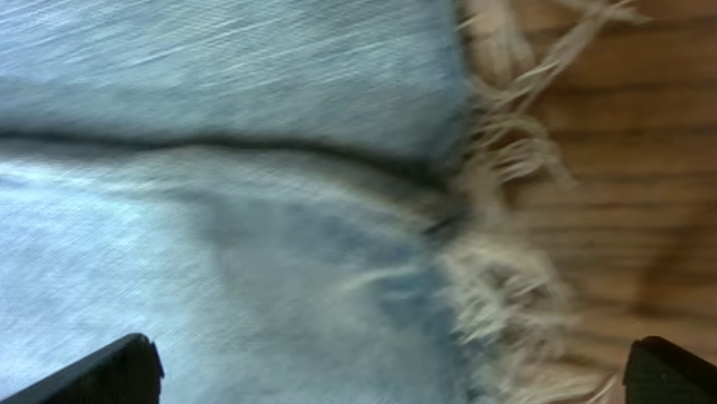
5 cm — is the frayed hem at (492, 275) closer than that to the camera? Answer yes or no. No.
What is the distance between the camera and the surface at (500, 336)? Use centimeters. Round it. Depth: 11 cm.
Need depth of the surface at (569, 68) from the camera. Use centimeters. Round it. It's 8 cm away.
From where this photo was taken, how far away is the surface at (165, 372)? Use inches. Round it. Its depth is about 6 in.
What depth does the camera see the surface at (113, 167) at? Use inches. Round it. 5 in or so.
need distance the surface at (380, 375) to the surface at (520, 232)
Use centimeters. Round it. Just about 6 cm.
